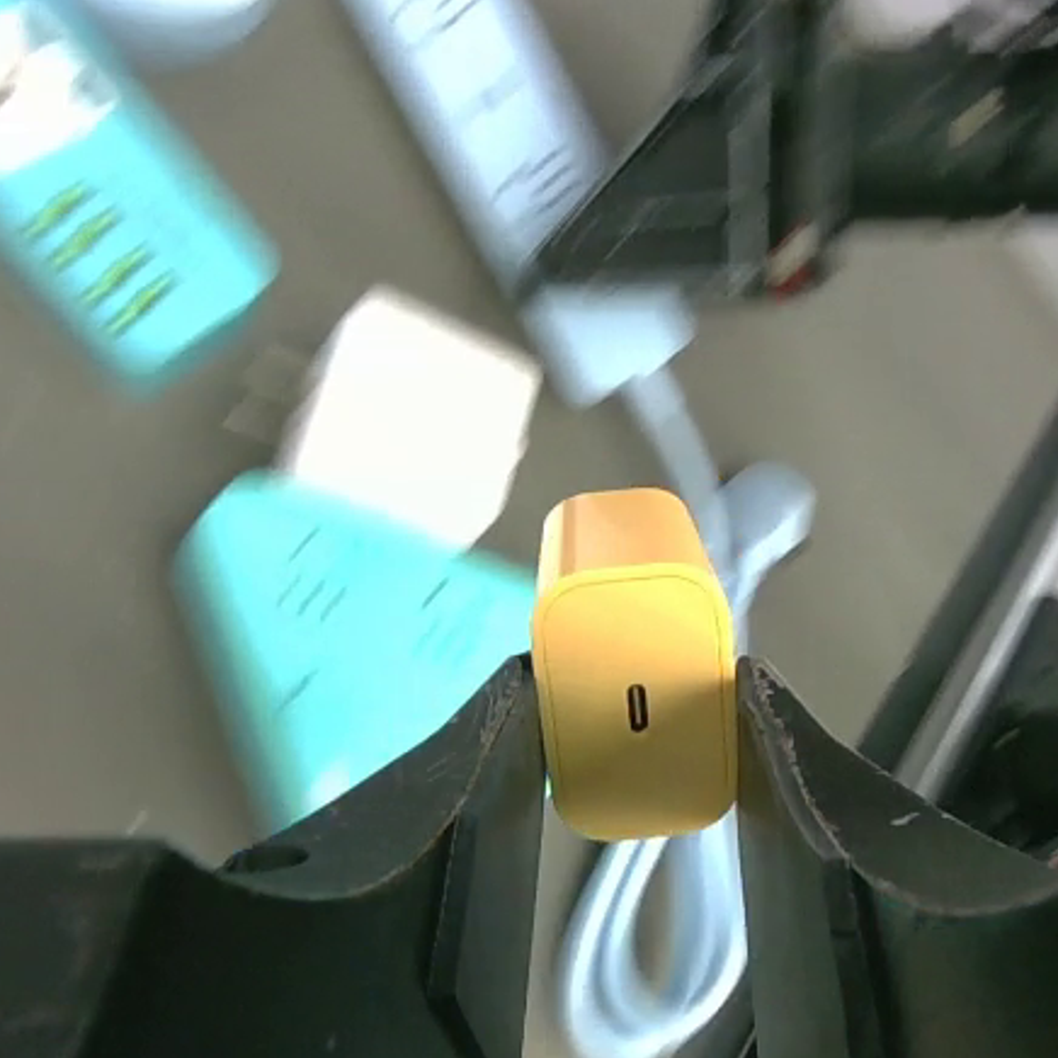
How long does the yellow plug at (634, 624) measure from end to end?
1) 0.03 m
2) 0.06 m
2

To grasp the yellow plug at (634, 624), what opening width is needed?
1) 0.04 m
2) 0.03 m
2

